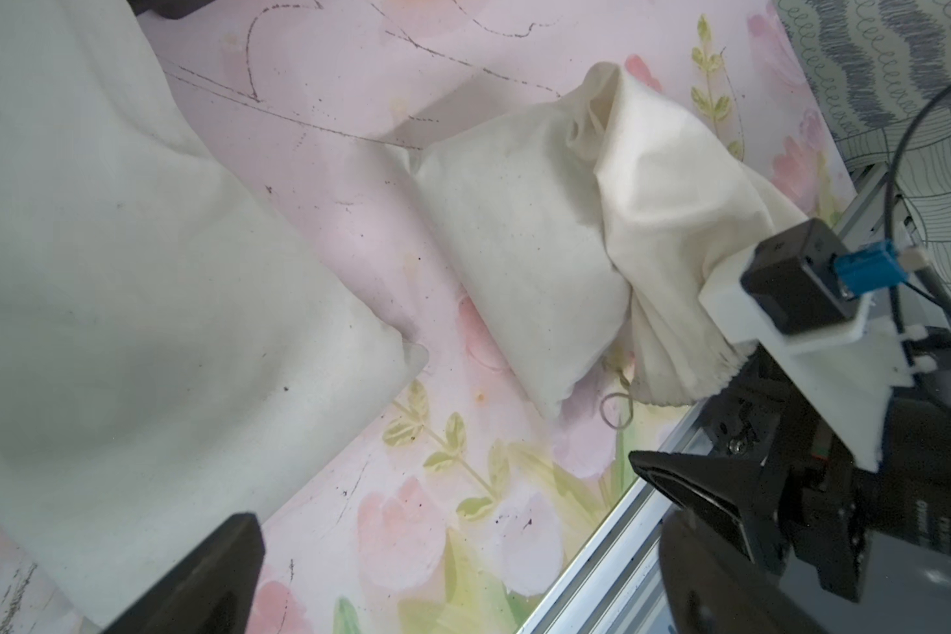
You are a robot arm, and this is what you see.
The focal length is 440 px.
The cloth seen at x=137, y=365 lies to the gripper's left.
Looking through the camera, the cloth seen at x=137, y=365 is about 14.1 centimetres away.
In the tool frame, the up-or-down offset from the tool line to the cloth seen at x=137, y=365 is 0.4 centimetres up.
